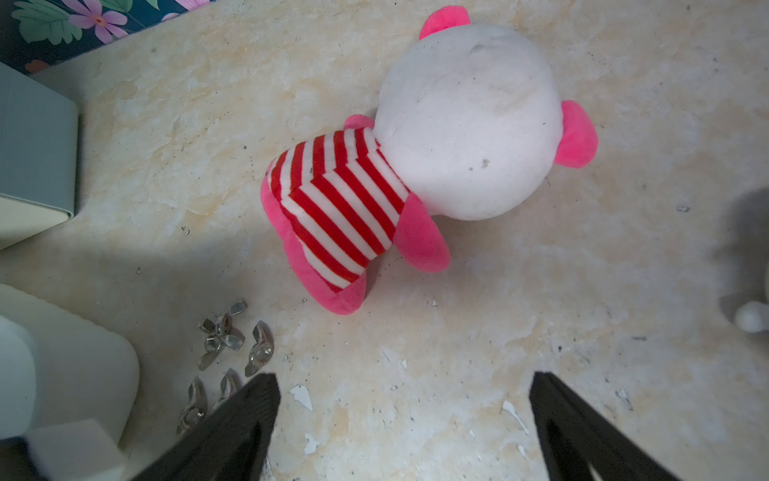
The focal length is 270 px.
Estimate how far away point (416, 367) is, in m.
0.18
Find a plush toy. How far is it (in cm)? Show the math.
Location: (468, 137)
Endpoints: (286, 253), (546, 62)
Size in the image = sqrt((546 - 286)**2 + (253 - 62)**2) = 323 px
Real size ~ 16.8 cm
Depth = focal length * real size / size in the image = 270 * 16.8 / 323 = 14.0 cm
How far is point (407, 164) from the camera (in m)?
0.15
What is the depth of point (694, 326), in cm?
16.2
